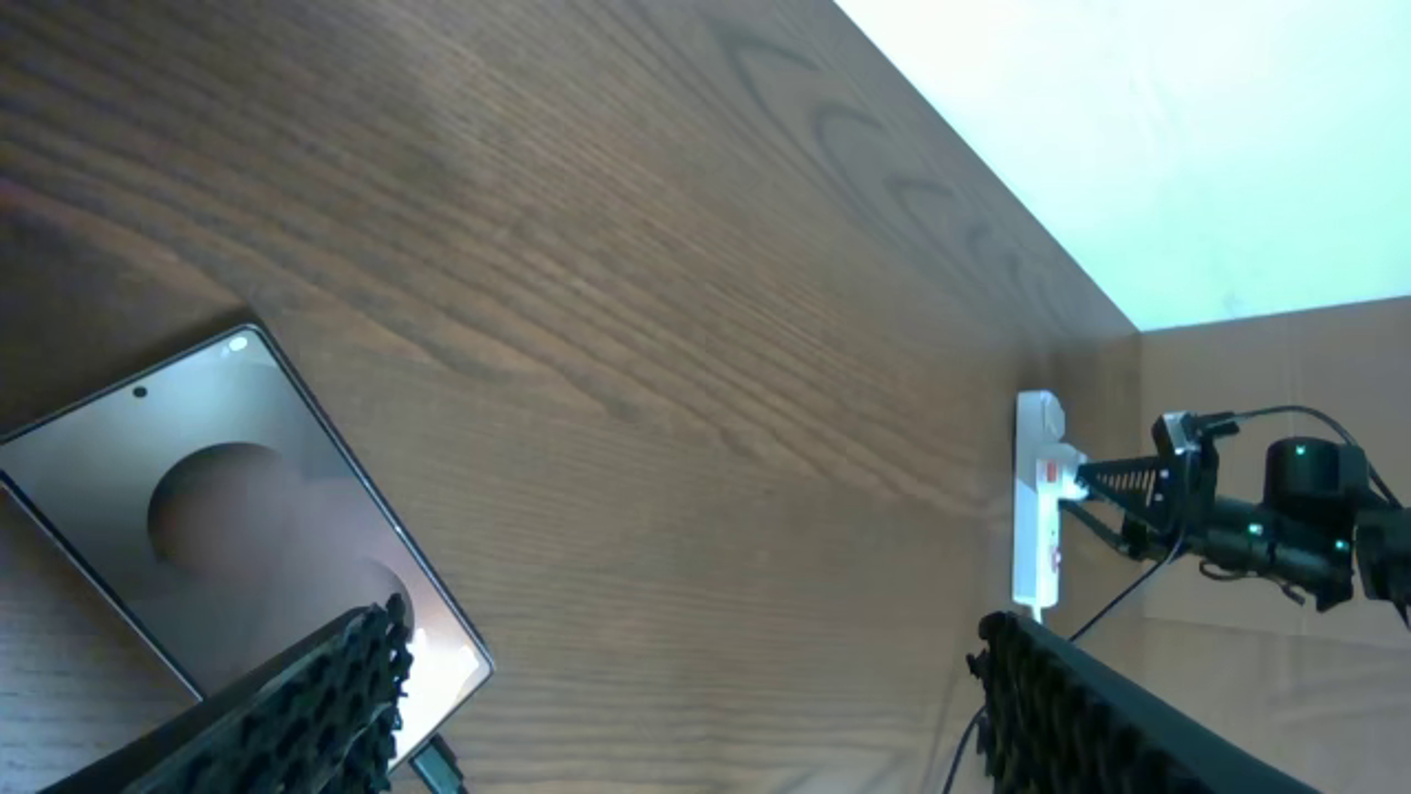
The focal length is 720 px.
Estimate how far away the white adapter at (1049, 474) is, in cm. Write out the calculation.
Physical size ≈ 20.6 cm
Opposite edges: (1048, 607), (1051, 393)
Size in pixels = √((1051 - 1048)² + (607 - 393)²) = 214 px
Distance from the camera = focal length · physical size / size in pixels = 720 · 20.6 / 214 = 69.3 cm
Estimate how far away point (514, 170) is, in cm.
32.6
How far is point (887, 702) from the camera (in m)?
0.52
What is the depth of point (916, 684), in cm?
54.4
